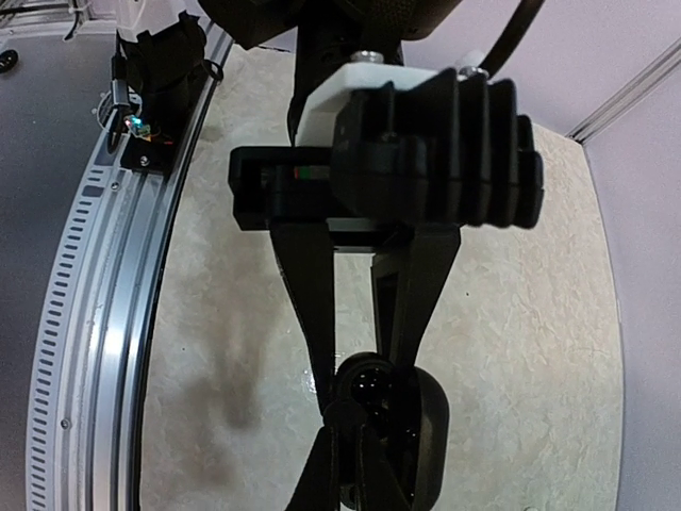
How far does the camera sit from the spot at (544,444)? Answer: About 398 millimeters.
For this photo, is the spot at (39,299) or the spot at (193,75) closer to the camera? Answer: The spot at (39,299).
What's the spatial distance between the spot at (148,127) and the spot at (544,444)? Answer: About 643 millimeters.
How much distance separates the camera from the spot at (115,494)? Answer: About 265 millimeters.
